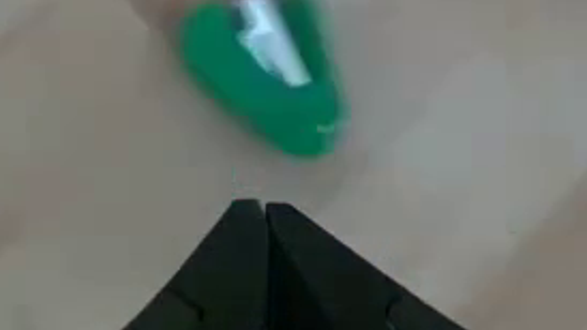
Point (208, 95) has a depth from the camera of 15.2 cm.
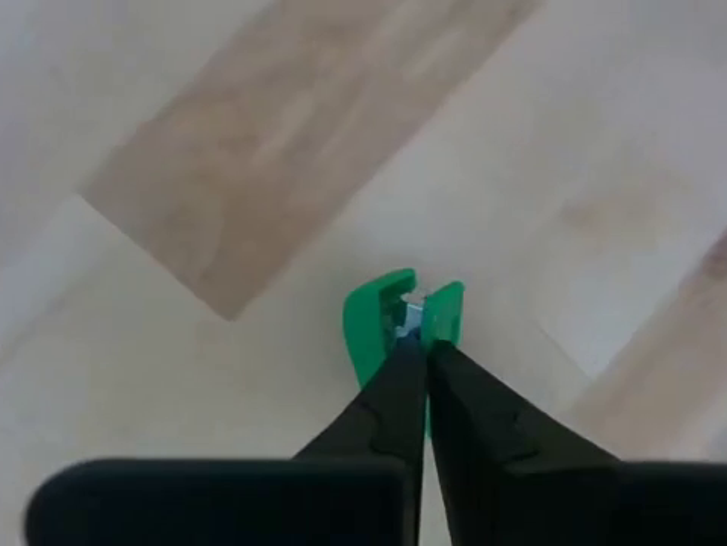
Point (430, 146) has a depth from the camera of 12.5 cm.
